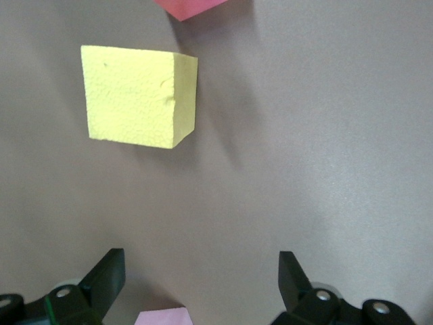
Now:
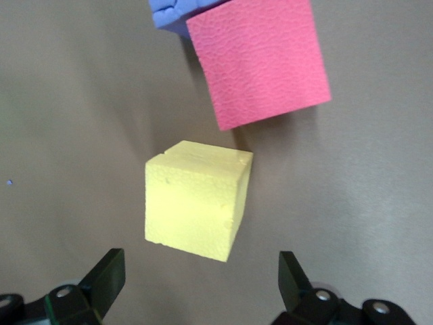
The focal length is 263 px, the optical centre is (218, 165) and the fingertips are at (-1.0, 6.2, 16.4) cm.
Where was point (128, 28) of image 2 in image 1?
out of view
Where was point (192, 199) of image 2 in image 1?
[132, 80]
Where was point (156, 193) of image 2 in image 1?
[95, 80]
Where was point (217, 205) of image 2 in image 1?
[156, 83]
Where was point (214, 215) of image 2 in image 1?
[155, 96]
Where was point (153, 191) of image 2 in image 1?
[92, 79]
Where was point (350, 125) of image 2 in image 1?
[286, 17]
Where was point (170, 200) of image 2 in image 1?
[109, 85]
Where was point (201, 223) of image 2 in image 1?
[143, 108]
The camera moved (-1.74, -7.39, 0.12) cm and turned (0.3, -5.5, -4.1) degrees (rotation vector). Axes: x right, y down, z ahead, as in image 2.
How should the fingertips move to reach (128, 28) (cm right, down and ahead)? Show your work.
Match in image 1: out of view, so can't triangulate
Estimated depth ~ 20.2 cm
Right of the camera = (x - centre x) * depth / focal length = (128 - 218) * 20.2 / 263 = -6.9 cm
Down from the camera = (y - centre y) * depth / focal length = (28 - 165) * 20.2 / 263 = -10.5 cm
From the fingertips = (right, down, depth) - fingertips = (-6.9, -10.5, 20.2) - (-1.0, 6.2, 16.4) = (-5.9, -16.7, 3.8) cm
Between the fingers? no
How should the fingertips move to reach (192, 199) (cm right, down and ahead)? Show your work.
Match in image 1: (132, 80)
Lens distortion: small
Without the rotation = (132, 80) rotated by (-0.3, 5.5, 4.1) degrees = (165, 79)
Shift in y = 79 - 199 = -120 px
Pixels from centre = 79 - 165 = -86 px
Depth = (focal length * move down - pixels from centre * move ahead) / shift = (263 * (-7.39) - (-86) * 0.12) / (-120) = (-1943.57 - (-10.32)) / (-120) = -1933.25 / (-120) = 16.1 cm
Right of the camera = (x - centre x) * depth / focal length = (192 - 218) * 16.1 / 263 = -1.6 cm
Down from the camera = (y - centre y) * depth / focal length = (199 - 165) * 16.1 / 263 = 2.1 cm
From the fingertips = (right, down, depth) - fingertips = (-1.6, 2.1, 16.1) - (-1.0, 6.2, 16.4) = (-0.6, -4.1, -0.3) cm
Between the fingers? no
